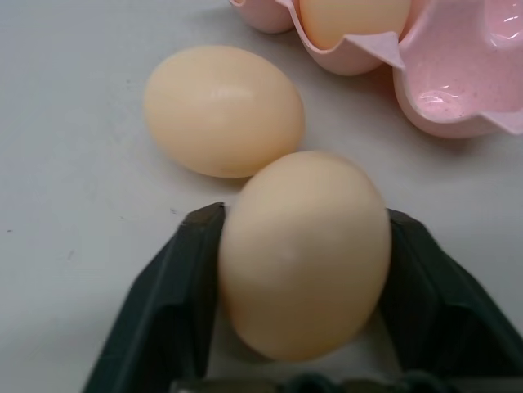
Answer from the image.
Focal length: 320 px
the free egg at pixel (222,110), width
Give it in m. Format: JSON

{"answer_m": 0.047}

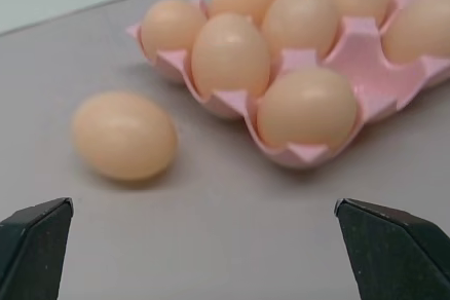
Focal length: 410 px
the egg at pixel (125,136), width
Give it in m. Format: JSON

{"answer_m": 0.046}

